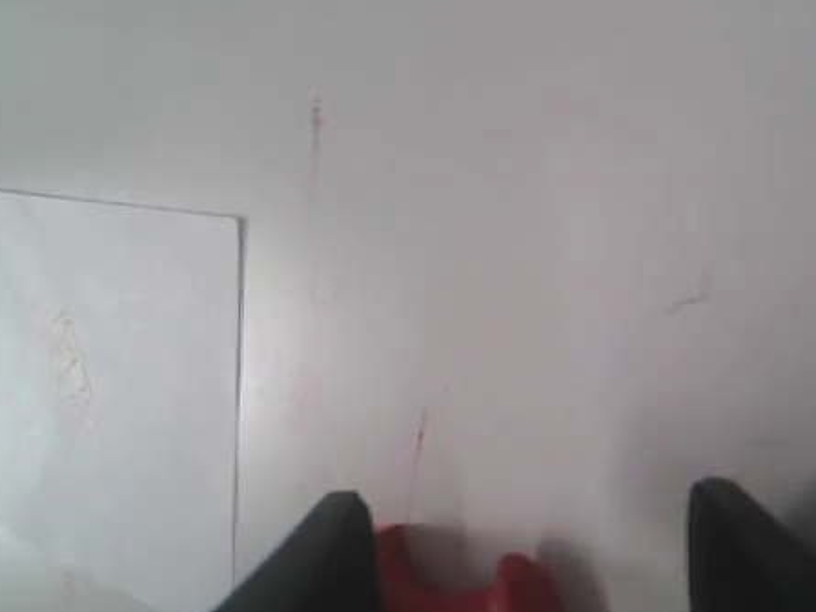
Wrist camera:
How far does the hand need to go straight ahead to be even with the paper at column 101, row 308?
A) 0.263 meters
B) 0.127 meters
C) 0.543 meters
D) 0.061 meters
B
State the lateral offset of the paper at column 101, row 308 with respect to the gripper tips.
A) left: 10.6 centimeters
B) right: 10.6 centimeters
A
